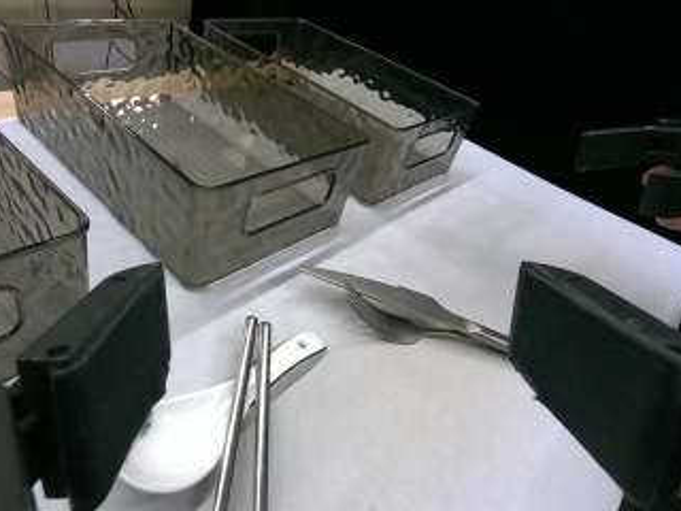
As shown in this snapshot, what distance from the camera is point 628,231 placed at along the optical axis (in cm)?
51.7

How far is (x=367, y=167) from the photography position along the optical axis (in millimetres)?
399

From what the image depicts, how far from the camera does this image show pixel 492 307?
0.353 m

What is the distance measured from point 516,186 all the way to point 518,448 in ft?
1.133

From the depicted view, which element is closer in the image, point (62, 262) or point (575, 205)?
point (62, 262)

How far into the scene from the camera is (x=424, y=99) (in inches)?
20.00

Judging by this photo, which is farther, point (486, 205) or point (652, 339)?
point (486, 205)

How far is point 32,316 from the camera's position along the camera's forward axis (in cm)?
19.3

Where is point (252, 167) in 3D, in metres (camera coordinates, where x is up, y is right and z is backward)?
(0.079, -0.080, -0.409)

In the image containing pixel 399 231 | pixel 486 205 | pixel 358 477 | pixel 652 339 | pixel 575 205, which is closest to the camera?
pixel 652 339

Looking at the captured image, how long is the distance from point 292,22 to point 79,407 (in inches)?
23.14

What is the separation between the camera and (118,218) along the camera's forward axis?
1.020 ft

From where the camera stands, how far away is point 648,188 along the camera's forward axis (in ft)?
0.811

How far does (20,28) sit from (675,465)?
1.493 feet

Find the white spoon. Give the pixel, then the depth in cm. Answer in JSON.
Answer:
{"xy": [184, 433], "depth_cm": 21.1}

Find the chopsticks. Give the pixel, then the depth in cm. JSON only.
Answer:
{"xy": [262, 416], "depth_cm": 22.0}

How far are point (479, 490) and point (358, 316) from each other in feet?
0.394

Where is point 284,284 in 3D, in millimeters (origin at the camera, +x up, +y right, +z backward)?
(-19, -39, -310)

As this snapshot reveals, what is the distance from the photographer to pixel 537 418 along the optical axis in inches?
11.07
